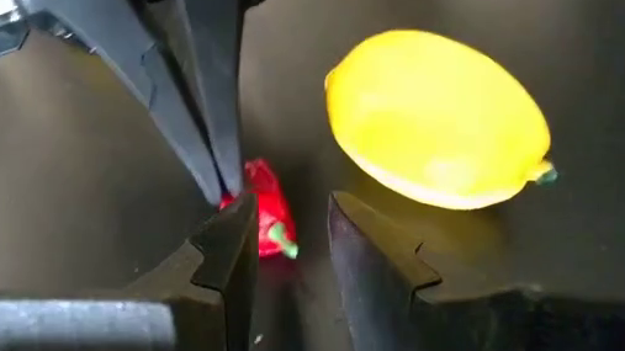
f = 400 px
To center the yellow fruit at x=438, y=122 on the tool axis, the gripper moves 38 millimeters right and 23 millimeters up.
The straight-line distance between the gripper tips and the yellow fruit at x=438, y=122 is 45 millimeters.
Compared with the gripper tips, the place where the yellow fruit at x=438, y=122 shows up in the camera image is higher.
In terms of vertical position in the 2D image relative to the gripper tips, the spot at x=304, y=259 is further down.
